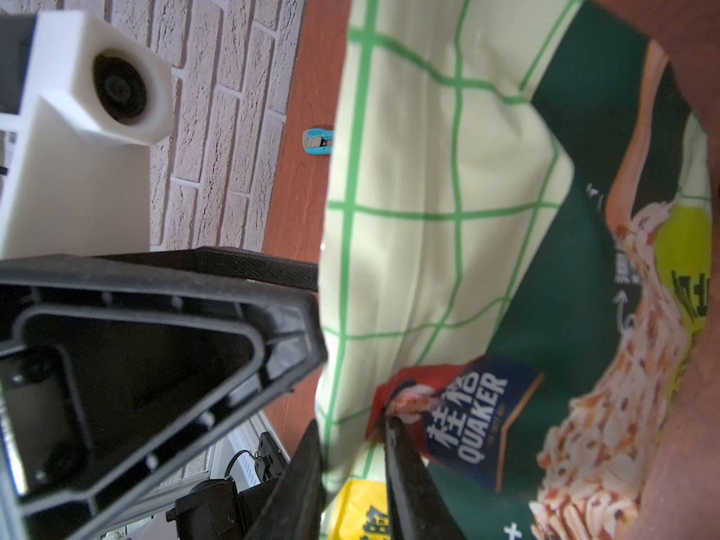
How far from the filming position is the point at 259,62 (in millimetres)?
549

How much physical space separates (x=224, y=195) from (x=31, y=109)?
510mm

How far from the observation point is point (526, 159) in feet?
0.223

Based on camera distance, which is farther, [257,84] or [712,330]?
[257,84]

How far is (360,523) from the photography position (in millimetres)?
91

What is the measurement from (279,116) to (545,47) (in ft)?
2.002

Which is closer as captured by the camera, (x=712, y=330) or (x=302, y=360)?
(x=302, y=360)

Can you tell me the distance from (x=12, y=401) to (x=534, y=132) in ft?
0.438

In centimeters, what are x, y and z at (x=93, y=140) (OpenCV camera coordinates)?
(-9.3, -4.2, 10.5)

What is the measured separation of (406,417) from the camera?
0.292 ft

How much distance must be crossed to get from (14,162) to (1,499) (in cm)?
8.7

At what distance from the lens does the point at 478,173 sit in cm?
6.6

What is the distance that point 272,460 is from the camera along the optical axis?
466mm

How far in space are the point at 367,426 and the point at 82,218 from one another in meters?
0.118

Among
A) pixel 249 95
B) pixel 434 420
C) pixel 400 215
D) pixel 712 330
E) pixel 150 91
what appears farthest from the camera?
pixel 249 95

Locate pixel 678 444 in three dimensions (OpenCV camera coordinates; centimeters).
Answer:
(16.9, 8.6, 16.3)

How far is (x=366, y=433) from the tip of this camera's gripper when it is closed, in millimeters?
18

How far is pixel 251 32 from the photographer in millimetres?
530

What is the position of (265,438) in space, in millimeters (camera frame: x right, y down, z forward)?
(-153, 252, 490)

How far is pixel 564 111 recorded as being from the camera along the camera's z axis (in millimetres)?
74

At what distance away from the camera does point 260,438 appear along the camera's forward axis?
1.640 feet

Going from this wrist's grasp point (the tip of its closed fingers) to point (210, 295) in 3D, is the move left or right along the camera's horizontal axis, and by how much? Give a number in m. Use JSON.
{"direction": "left", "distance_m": 0.036}

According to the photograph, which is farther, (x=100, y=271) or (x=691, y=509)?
(x=691, y=509)

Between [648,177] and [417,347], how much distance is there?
0.316ft

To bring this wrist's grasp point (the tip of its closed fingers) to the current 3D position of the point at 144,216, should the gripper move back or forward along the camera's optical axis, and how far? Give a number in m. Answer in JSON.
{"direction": "forward", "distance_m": 0.033}

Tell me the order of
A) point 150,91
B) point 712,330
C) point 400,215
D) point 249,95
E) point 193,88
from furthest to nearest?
1. point 249,95
2. point 193,88
3. point 712,330
4. point 150,91
5. point 400,215

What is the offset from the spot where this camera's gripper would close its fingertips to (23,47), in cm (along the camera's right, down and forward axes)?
(-11.1, -11.8, 0.2)
